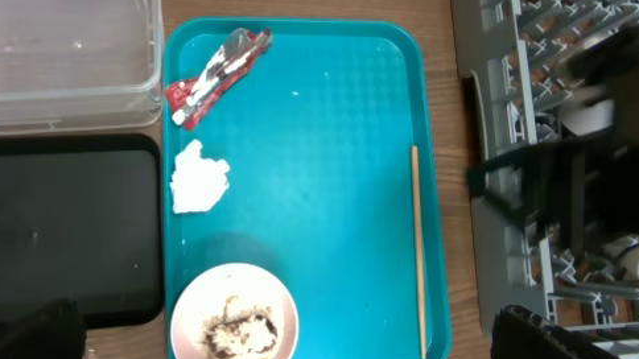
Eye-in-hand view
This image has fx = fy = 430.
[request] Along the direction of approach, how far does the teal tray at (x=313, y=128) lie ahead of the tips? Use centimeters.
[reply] approximately 39.7cm
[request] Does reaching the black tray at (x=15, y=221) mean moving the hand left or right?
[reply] left
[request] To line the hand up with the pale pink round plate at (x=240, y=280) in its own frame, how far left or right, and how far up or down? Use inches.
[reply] left by 2.0in; down by 8.6in
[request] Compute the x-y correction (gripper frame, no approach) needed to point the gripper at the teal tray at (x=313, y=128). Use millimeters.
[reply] right by 27mm; down by 103mm
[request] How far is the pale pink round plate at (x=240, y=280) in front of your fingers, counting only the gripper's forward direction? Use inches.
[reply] approximately 10.6in
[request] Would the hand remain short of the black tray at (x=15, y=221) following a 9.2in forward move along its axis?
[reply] yes
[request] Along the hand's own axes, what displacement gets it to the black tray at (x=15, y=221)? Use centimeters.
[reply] left by 27.9cm; down by 16.4cm; forward by 29.3cm
